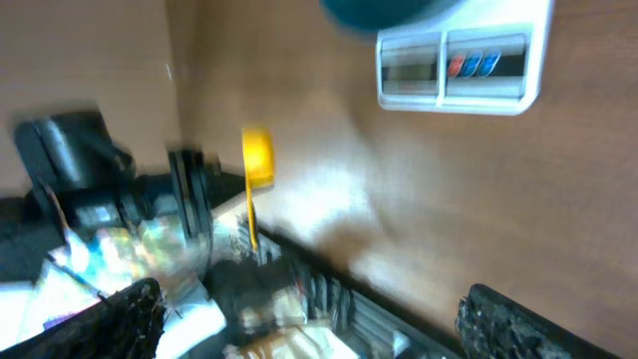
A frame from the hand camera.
Euclidean distance to the scale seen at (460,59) from fingertips: 0.270 m.
the yellow scoop left-right relation to gripper: Left.
tool tip to the yellow scoop along axis: 0.260 m.
